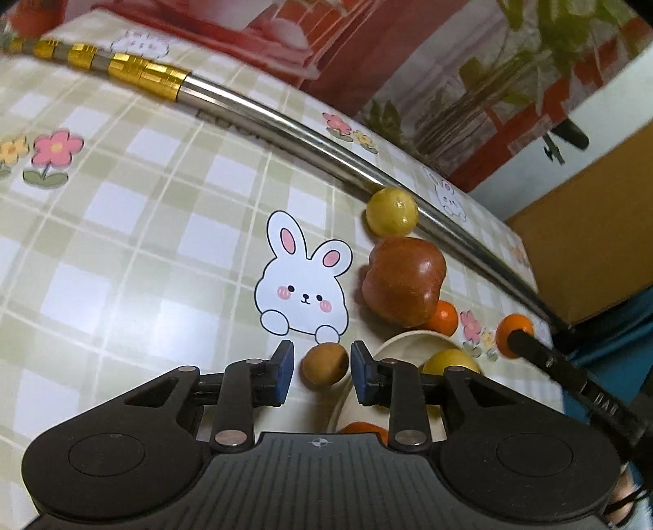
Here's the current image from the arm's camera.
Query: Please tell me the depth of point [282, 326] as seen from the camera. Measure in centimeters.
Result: 18.6 cm
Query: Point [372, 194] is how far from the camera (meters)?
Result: 0.287 m
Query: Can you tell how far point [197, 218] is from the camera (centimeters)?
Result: 18.4 cm
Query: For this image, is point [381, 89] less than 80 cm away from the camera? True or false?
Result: True
